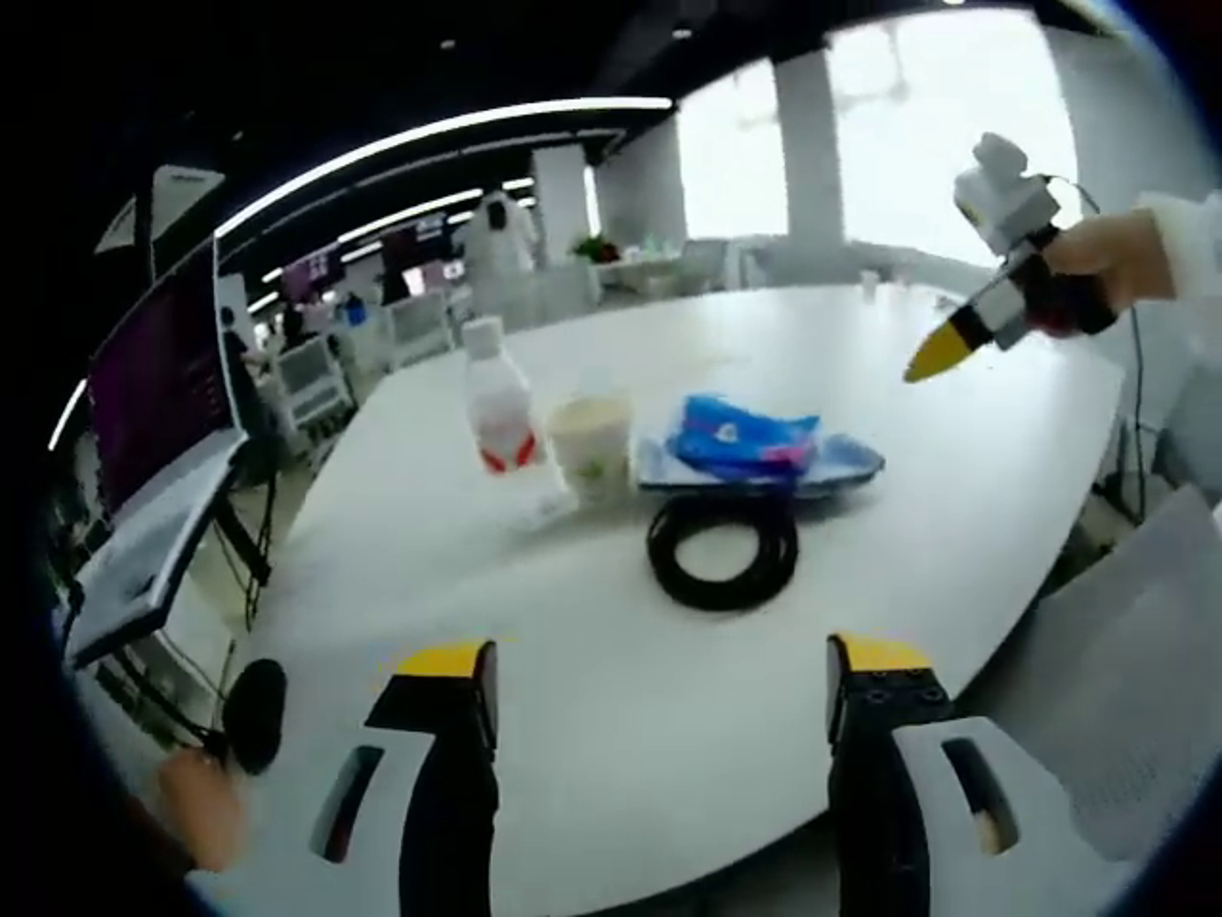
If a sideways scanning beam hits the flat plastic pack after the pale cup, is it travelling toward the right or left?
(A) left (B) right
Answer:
B
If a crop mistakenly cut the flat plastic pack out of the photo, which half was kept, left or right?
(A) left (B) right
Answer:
A
